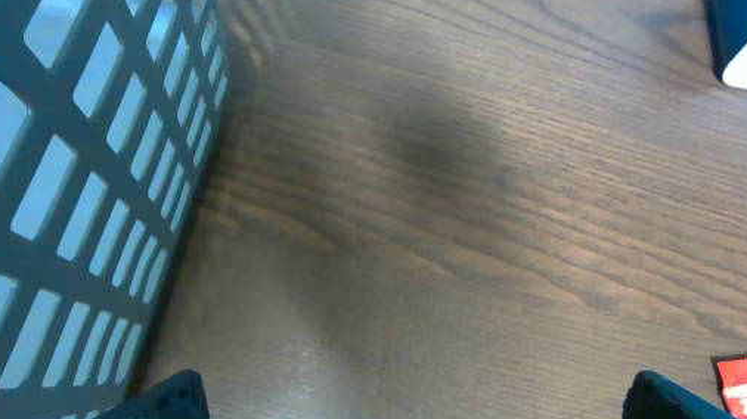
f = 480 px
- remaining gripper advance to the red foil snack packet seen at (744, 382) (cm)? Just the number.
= 15.9
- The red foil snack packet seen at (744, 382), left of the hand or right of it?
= right
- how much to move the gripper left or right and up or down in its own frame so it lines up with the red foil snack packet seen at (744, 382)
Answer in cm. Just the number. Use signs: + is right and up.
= (21.3, -15.0)
